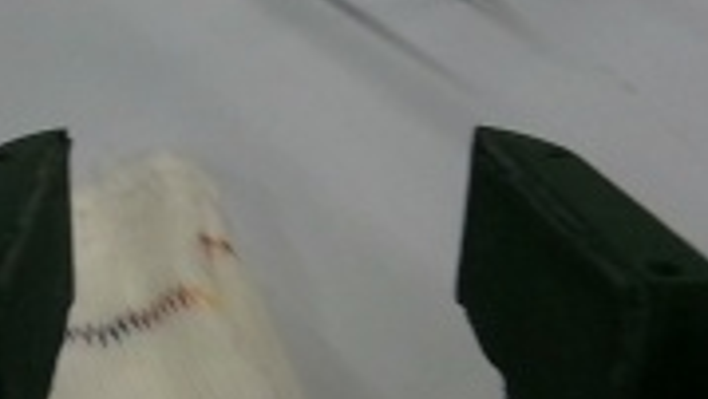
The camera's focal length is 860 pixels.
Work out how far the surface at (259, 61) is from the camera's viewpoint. 20.1 centimeters or so.
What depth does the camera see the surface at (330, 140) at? 19.0 centimeters or so.
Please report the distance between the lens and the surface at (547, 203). It's roughly 8.5 centimeters from the lens.
